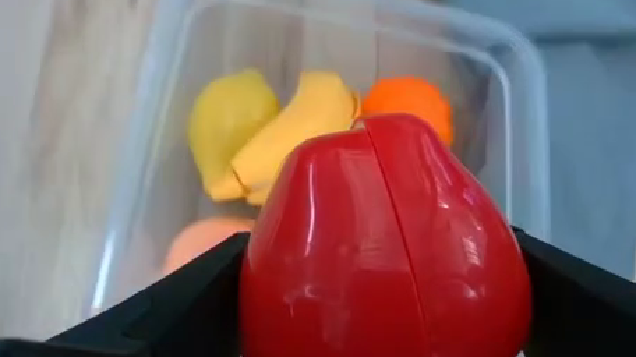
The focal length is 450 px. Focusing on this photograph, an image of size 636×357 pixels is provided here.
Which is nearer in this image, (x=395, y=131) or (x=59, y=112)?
(x=395, y=131)

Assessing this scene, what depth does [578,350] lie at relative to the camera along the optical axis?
0.241 ft

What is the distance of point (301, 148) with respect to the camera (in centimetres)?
8.6

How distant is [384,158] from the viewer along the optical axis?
3.13 inches

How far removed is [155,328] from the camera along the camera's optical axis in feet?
0.209

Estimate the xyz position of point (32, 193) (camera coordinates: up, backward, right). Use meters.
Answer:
(-0.007, -0.214, -0.133)

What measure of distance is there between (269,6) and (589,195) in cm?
20.9

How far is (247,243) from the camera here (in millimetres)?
100

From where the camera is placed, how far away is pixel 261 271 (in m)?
0.080

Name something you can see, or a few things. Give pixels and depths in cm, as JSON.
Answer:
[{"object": "red fruit", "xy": [387, 265], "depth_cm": 7.3}]

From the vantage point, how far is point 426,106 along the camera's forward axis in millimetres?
216

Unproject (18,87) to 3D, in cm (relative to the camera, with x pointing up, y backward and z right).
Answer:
(4.5, -22.4, -14.7)

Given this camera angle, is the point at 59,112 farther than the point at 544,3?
No

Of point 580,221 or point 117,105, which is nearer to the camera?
point 117,105

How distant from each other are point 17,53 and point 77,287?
12.1 centimetres

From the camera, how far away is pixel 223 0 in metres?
0.197

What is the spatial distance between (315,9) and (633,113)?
0.225 m

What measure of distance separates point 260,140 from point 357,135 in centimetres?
9.8
